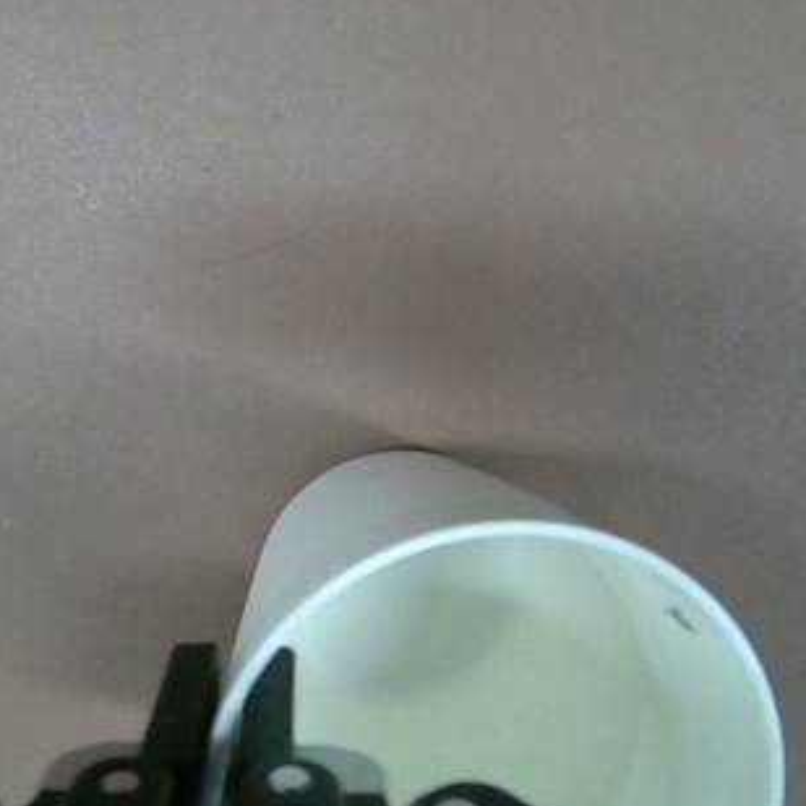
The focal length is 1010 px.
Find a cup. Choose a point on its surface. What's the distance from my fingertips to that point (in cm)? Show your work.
Where the fingertips would meet: at (229, 740), depth ~ 16.4 cm
Cup: at (489, 640), depth ~ 21.1 cm
Ahead = object depth - fingertip depth = 21.1 - 16.4 = 4.7 cm
Right of the fingertips ~ 5.1 cm
Down from the fingertips ~ -0.3 cm
Distance = sqrt(ahead**2 + right**2 + down**2) = sqrt(4.7**2 + 5.1**2 + (-0.3)**2) = 6.9 cm
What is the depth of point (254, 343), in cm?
21.0
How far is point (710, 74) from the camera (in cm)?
20.0
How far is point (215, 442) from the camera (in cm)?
21.3
